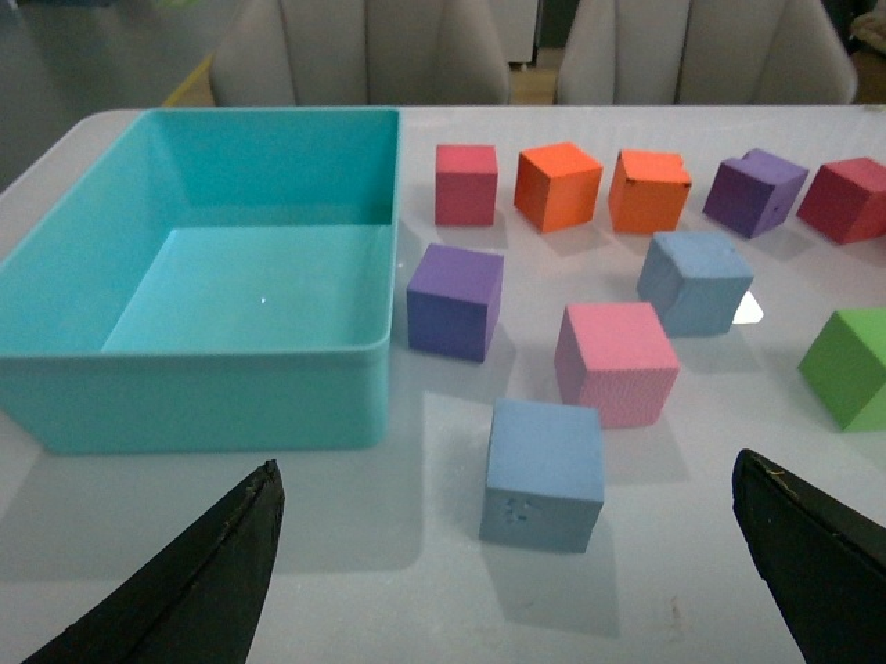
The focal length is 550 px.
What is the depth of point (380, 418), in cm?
34.3
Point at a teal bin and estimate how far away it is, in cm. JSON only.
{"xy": [195, 303], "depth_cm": 46.7}
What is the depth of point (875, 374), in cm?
34.7
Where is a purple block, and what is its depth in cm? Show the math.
Position in the image: (453, 291)
Edge pixels: (442, 353), (463, 250)
Apparent size = √((463 − 442)² + (353 − 250)²) = 105 px
True size ≈ 7.9 cm
Depth = focal length × true size ÷ apparent size = 550 × 7.9 ÷ 105 = 41.4 cm
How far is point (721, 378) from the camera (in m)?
0.417
